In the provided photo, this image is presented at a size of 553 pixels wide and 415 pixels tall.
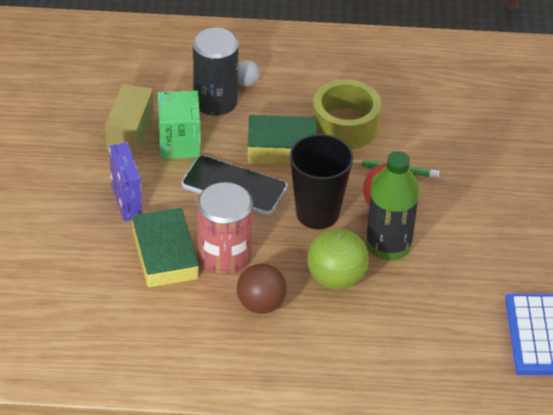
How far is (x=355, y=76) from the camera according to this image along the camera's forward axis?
100.45 inches

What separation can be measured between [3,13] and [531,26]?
5.576 ft

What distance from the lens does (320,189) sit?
2.258 m

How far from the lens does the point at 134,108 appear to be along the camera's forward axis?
241.7 cm

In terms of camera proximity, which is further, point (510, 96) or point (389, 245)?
point (510, 96)

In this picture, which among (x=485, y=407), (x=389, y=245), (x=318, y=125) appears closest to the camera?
(x=485, y=407)

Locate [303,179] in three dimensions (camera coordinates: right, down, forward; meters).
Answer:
(0.037, -0.038, 2.252)

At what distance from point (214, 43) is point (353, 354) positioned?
0.521m

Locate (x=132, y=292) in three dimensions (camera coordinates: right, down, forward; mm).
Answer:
(-193, 114, 2241)

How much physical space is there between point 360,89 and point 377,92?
26 millimetres

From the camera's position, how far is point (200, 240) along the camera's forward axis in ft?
7.358

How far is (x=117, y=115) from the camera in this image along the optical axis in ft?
7.893

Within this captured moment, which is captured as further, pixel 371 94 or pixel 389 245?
pixel 371 94

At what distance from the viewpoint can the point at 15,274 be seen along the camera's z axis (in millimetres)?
2257

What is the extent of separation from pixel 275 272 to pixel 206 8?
188.6cm

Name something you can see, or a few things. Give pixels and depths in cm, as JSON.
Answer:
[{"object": "sponge", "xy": [165, 247], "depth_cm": 225.5}]

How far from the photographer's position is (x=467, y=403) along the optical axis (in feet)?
6.985

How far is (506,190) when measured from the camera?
7.849ft
